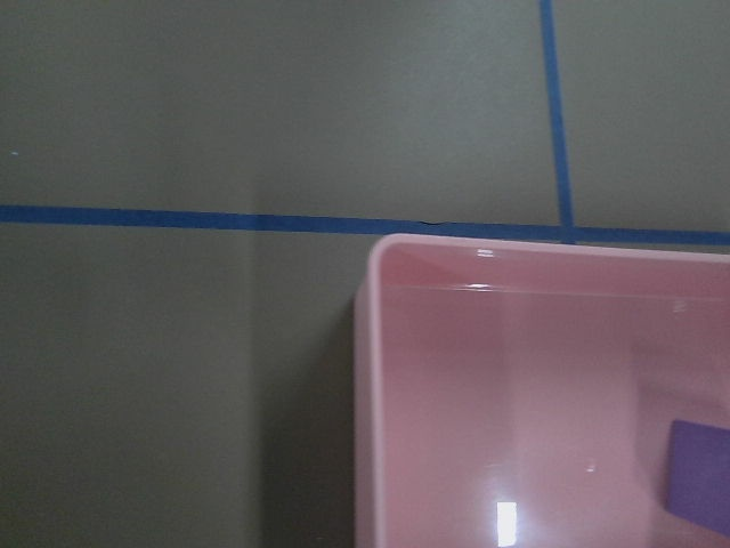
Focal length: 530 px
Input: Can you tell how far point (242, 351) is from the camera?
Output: 12.5 inches
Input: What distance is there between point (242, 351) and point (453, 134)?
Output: 7.8 inches
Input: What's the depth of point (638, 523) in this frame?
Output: 13.6 inches
